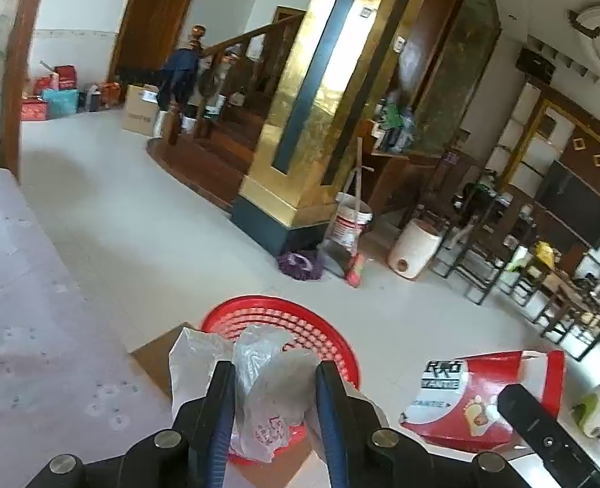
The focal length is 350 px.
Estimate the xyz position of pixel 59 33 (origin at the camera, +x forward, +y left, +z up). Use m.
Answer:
(2.901, 2.761, 2.622)

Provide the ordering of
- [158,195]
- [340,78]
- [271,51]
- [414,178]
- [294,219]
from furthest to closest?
[414,178] > [271,51] > [158,195] > [294,219] > [340,78]

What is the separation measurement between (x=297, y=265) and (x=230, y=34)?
4574 millimetres

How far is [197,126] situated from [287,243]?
160.2 cm

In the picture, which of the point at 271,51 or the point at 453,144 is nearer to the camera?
the point at 271,51

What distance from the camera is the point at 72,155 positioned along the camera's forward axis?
7.983 ft

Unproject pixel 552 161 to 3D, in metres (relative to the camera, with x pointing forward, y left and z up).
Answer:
(3.956, -3.567, 1.248)

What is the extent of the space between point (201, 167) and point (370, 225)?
1501mm

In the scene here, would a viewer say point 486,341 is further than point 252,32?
No

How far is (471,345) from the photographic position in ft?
7.139

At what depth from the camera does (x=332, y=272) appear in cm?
227.3

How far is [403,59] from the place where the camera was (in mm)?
2577

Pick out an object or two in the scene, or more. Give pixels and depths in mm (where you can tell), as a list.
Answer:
- crumpled clear plastic bag [265,392]
- red basket [340,343]: 471 mm

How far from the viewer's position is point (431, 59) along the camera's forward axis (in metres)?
2.484

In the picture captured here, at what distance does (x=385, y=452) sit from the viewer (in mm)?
65

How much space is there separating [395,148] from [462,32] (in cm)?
192.1

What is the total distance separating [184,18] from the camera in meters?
4.115

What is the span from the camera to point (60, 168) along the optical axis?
7.132 feet
